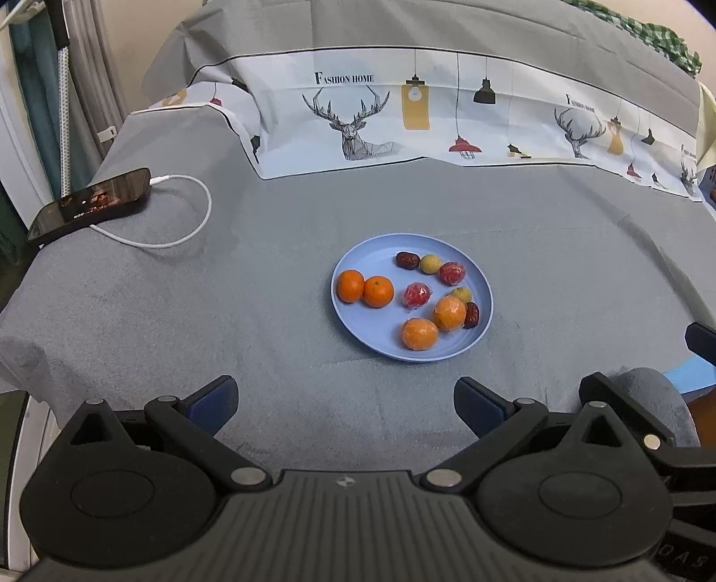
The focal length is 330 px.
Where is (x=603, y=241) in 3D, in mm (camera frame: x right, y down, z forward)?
(476, -105, 482)

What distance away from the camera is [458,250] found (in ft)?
1.397

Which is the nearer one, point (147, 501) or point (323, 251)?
point (147, 501)

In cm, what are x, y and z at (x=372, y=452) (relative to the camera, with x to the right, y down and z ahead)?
(2.3, 14.8, 29.5)

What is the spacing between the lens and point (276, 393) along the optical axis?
32.6cm

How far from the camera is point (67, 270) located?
0.225 m

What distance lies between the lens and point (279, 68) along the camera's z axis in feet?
1.812

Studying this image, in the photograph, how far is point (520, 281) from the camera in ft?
1.398

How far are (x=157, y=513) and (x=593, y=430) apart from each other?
113 millimetres

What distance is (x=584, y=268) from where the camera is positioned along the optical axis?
0.442 m

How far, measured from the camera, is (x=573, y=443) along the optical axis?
0.210 ft

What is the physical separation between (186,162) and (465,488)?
0.440m

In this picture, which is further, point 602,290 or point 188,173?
point 602,290

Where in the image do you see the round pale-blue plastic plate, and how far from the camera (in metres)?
(481, 309), 0.381 metres

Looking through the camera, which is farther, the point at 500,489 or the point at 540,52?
the point at 540,52

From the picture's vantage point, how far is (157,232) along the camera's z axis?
0.290 metres

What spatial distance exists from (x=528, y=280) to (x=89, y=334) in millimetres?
518

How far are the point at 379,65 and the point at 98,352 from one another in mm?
705
